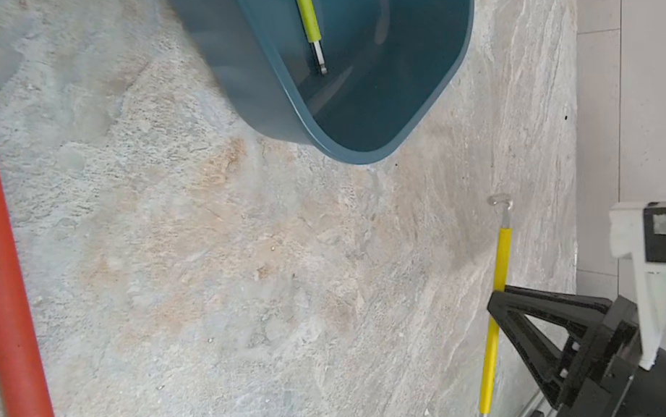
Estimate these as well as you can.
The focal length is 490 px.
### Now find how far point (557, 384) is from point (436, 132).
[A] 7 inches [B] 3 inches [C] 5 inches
A

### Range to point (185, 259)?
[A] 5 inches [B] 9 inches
B

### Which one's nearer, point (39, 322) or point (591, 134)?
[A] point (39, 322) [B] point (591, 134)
A

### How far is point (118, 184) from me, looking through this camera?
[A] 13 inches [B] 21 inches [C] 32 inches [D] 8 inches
D

